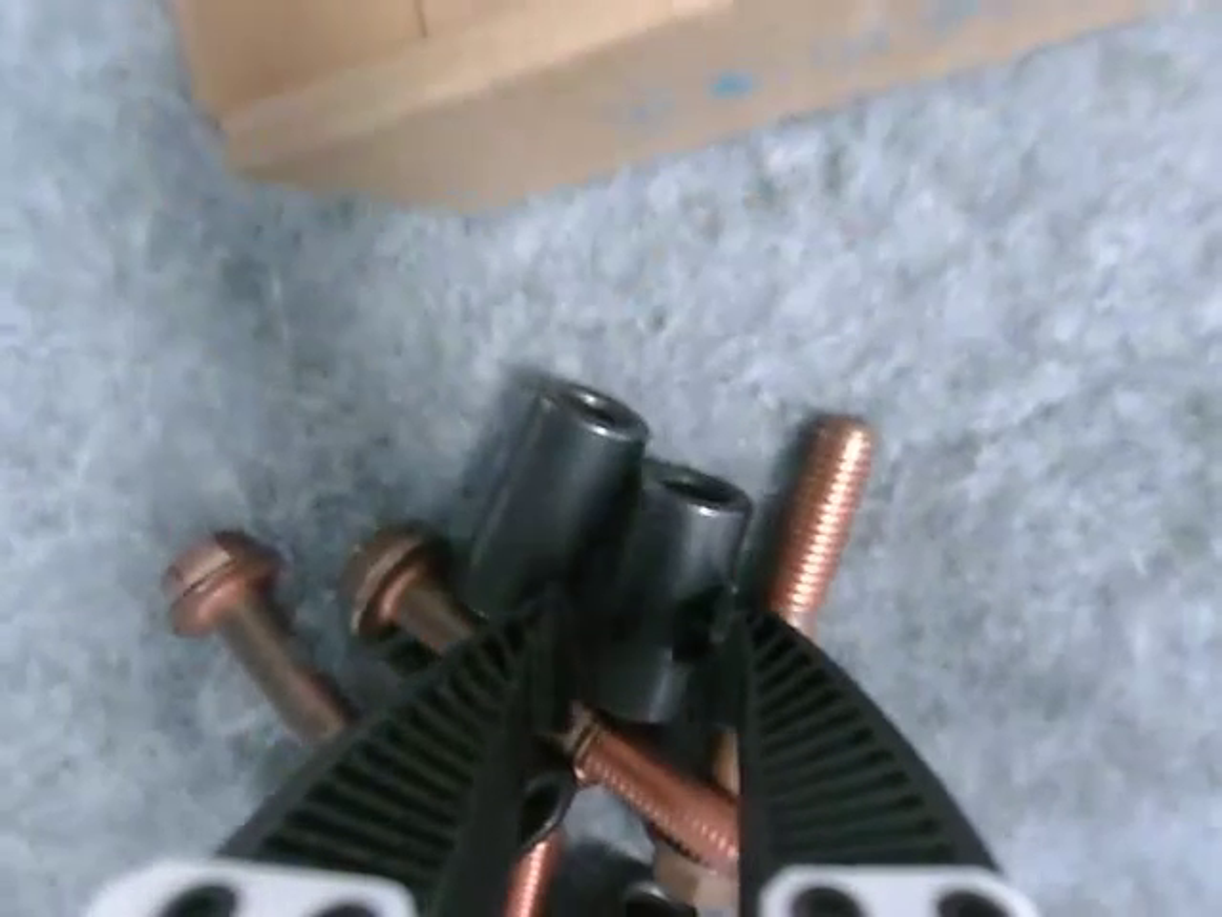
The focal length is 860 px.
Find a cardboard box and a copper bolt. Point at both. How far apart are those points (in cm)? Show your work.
Cardboard box: pixel (451, 104), depth ≈ 7.9 cm
Copper bolt: pixel (218, 587), depth ≈ 14.6 cm
Offset across the image ≈ 7.6 cm
Depth offset = 14.6 − 7.9 = 6.7 cm
Straight-line distance = √(offset across the image² + depth offset²) = √(7.6² + 6.7²) = 10.1 cm
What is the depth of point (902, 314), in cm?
11.6
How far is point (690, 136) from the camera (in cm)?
11.2
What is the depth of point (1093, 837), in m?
0.121
